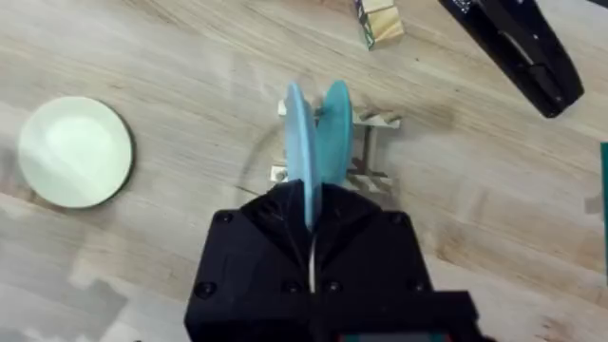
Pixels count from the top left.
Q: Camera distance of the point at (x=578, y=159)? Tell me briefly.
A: Estimated at 15 inches.
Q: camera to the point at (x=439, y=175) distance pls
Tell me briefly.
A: 15 inches.
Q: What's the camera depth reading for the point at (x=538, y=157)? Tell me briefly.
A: Close to 15 inches.
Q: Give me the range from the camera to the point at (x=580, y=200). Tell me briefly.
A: About 15 inches.
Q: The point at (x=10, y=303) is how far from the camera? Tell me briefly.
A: The point at (x=10, y=303) sits about 15 inches away.
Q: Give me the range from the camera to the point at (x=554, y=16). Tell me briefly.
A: That's 15 inches.
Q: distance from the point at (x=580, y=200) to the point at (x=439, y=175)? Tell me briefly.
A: The distance is about 6 inches.
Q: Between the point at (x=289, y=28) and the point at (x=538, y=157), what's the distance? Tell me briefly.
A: Around 12 inches, point to point.
